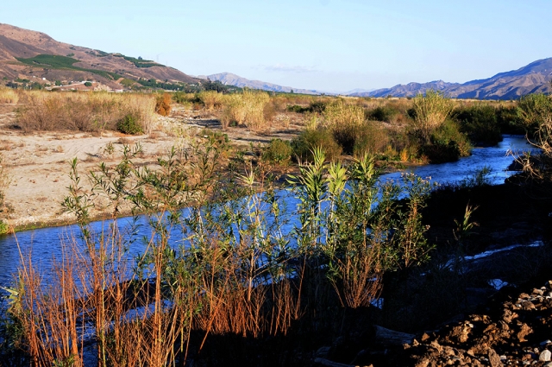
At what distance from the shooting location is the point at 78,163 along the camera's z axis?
1481 centimetres

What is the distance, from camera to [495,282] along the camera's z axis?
21.2 feet

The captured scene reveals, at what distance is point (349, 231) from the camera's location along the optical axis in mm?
5750

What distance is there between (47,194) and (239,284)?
9.01 m

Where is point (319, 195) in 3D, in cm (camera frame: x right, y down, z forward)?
(48, 13, 613)

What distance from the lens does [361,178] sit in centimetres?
638

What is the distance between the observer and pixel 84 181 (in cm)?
1334

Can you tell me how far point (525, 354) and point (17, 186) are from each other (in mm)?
11767

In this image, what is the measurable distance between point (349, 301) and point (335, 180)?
1.57 meters

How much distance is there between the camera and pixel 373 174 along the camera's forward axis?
6.41 m

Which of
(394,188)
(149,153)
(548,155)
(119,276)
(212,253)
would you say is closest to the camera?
(119,276)

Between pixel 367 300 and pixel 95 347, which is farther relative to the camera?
pixel 367 300

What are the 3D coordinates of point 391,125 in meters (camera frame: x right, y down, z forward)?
(5.93, -2.98, 28.38)

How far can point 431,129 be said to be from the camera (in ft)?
70.2

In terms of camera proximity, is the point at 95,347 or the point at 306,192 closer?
the point at 95,347

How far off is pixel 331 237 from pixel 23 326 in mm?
3120

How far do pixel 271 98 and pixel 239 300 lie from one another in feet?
132

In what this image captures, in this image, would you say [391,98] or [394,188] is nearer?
[394,188]

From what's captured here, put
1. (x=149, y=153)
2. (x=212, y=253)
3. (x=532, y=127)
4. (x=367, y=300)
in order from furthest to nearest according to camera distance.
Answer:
1. (x=532, y=127)
2. (x=149, y=153)
3. (x=367, y=300)
4. (x=212, y=253)

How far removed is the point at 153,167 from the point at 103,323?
11959mm

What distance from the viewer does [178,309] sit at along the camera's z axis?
13.0 ft

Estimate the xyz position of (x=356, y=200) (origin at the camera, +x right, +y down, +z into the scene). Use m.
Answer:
(0.87, 0.19, 5.97)

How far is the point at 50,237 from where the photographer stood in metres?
9.72
